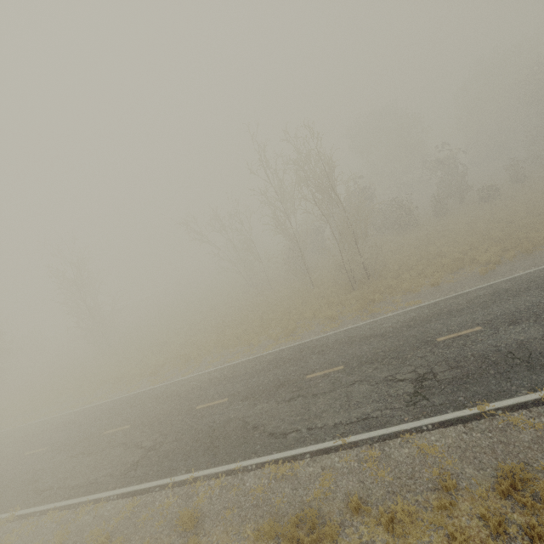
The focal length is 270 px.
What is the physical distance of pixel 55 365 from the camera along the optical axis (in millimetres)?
34750

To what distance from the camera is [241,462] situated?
9648mm

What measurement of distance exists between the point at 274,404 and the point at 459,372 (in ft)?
23.6

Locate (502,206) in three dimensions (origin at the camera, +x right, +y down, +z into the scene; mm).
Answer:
(21662, -6104, 25531)

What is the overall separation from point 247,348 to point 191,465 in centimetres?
815

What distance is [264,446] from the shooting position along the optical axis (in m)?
9.89

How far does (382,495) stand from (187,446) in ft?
25.8

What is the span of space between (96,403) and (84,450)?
6.33 meters

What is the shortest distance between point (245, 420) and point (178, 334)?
17271 millimetres

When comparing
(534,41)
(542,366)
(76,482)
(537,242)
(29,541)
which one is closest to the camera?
(542,366)

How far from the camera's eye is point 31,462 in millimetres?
14883

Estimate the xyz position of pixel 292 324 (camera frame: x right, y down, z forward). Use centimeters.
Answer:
(143, 360, 1872)

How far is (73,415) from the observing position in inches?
738

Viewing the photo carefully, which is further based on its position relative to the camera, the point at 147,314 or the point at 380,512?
the point at 147,314

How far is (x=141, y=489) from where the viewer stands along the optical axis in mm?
10312

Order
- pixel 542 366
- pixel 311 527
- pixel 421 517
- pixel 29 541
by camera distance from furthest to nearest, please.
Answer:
1. pixel 29 541
2. pixel 542 366
3. pixel 311 527
4. pixel 421 517

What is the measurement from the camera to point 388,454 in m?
8.08

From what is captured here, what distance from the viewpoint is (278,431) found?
10281 mm

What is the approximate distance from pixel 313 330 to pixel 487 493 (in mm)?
11396

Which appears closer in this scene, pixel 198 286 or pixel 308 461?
pixel 308 461

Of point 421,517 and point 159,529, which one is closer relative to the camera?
point 421,517
